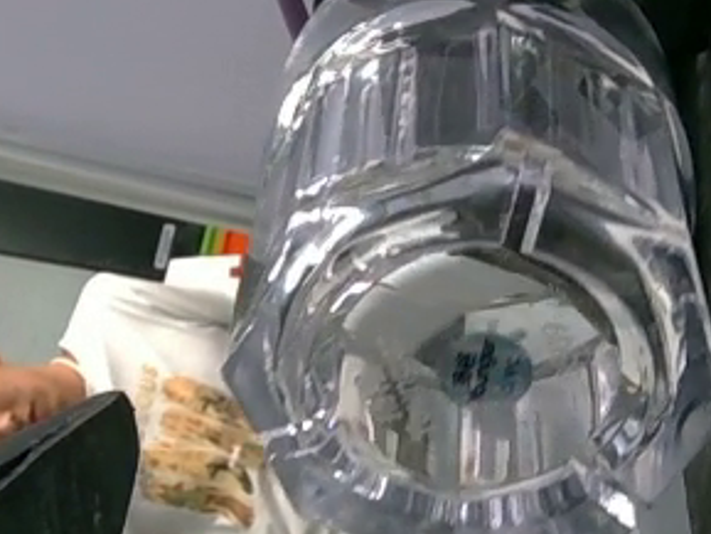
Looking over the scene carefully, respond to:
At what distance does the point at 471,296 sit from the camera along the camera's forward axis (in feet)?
0.413

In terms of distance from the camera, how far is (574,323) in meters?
0.125

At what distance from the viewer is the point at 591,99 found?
143mm

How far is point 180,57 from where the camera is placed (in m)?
0.765

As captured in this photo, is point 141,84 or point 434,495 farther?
point 141,84

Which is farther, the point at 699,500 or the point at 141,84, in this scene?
the point at 141,84

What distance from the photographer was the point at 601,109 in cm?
14.2

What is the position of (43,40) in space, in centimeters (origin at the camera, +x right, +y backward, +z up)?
(-23.7, -76.4, 17.3)

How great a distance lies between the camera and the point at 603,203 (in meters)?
0.120

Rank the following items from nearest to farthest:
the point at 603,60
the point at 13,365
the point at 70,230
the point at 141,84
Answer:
the point at 603,60
the point at 141,84
the point at 70,230
the point at 13,365

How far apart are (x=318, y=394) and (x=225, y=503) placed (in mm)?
1396

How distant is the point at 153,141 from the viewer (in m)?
0.829

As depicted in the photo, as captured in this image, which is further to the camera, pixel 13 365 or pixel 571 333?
pixel 13 365

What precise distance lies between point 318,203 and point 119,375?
1.370m

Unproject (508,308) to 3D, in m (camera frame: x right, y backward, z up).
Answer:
(0.020, -0.126, -0.006)

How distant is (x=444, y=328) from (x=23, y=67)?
72.9 centimetres

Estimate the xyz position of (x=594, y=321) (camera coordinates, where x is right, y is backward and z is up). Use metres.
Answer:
(0.031, -0.124, -0.007)

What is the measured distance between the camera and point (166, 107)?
0.801 metres

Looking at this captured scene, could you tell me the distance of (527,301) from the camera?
125 mm

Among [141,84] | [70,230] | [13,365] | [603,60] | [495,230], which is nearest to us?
[495,230]

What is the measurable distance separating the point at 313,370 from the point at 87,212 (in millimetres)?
823

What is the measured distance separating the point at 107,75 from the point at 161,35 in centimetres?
6.3

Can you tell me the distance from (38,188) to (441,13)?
0.812m
